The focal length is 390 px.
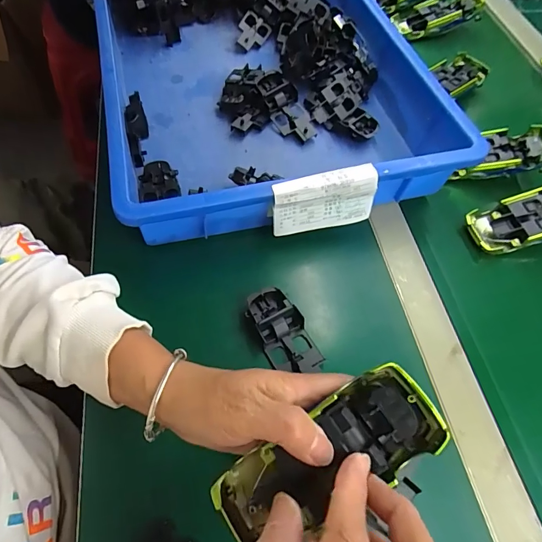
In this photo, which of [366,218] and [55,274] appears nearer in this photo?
[55,274]

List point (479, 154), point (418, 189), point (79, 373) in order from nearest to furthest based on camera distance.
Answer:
1. point (79, 373)
2. point (479, 154)
3. point (418, 189)

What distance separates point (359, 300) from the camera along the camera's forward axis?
15.57 inches

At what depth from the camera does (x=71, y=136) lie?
4.297 ft

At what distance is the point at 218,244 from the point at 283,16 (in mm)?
383

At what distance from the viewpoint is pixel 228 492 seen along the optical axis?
9.25 inches

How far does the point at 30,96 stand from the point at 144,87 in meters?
1.09

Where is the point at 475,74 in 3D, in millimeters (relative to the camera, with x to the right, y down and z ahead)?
(283, -276, 567)

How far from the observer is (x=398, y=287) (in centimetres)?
40.3

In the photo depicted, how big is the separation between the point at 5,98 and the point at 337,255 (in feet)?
4.89

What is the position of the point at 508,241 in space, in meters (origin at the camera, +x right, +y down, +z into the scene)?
(0.254, -0.033, 0.445)

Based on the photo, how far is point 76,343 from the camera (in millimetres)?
266

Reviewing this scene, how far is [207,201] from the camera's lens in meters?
0.34

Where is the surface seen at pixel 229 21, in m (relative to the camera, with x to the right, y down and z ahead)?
(-0.066, -0.385, 0.589)

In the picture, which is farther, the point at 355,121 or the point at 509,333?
the point at 355,121

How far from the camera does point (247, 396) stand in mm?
221

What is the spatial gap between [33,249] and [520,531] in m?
0.43

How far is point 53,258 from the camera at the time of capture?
0.995ft

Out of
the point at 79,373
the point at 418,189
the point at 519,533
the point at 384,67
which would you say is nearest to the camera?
the point at 79,373

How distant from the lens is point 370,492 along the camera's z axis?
20.2cm

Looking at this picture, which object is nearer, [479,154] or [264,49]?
[479,154]

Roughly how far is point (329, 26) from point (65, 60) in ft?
2.63

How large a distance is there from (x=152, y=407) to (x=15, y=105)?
1.56 metres
